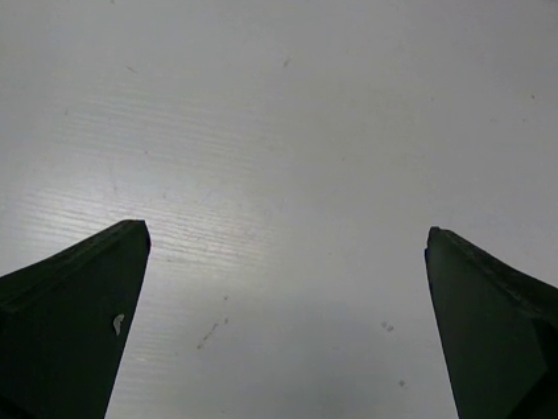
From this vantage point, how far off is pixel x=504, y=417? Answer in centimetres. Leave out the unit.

9.1

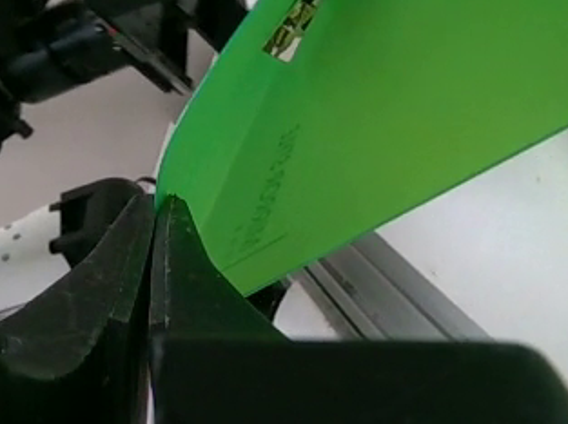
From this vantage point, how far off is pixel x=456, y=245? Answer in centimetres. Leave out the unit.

38.5

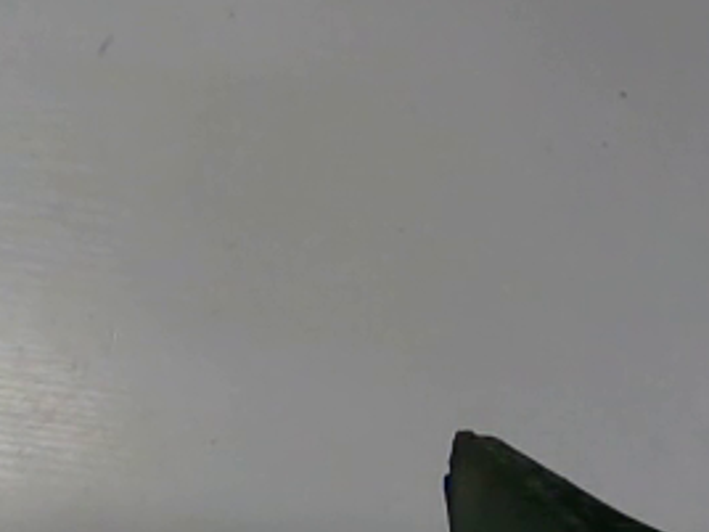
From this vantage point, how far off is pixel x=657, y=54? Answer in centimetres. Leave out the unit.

44.6

